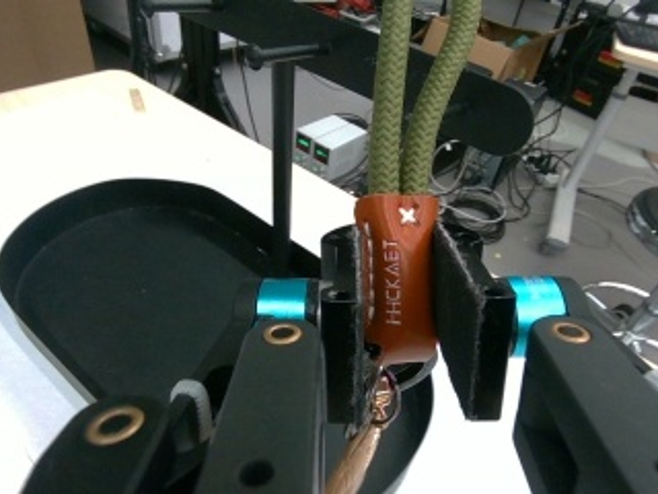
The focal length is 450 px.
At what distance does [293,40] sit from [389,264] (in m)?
0.140

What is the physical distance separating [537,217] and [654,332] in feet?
1.795

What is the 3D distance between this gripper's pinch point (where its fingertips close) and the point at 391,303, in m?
0.022

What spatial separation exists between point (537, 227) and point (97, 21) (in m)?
1.980

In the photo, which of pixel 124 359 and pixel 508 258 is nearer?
pixel 124 359

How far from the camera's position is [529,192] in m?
1.715

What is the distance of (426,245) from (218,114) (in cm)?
137.2

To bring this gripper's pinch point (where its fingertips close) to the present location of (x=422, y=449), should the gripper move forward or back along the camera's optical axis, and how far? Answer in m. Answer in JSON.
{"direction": "forward", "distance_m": 0.135}

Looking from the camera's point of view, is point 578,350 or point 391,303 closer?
point 578,350

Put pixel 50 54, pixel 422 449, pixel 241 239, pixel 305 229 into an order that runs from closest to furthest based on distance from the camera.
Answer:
pixel 422 449
pixel 241 239
pixel 305 229
pixel 50 54

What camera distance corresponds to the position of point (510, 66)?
202.7cm

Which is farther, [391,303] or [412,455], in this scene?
[412,455]

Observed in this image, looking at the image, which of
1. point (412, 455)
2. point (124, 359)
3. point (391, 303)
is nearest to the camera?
point (391, 303)

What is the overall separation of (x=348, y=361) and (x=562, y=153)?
215.8cm

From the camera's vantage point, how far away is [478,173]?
5.508 feet

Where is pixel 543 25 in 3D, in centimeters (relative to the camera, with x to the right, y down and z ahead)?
(120.9, -124.4, 244.0)

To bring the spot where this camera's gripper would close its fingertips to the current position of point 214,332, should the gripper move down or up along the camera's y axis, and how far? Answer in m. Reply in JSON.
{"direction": "down", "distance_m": 0.048}

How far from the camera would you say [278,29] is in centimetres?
19.6

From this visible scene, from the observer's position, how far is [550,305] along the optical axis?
7.2 centimetres

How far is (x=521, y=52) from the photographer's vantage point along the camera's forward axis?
2.038 metres

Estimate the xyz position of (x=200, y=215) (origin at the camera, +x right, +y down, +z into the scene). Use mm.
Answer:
(-104, -26, 368)

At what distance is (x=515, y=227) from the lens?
5.032ft

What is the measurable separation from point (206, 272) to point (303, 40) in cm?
19.0

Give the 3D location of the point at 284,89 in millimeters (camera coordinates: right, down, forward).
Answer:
(-22, -78, 223)

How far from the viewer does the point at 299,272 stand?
1.082 ft

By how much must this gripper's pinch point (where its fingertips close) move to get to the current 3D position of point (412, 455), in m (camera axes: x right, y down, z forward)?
(0.027, 0.098, 0.110)

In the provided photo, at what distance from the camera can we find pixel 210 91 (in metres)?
1.303
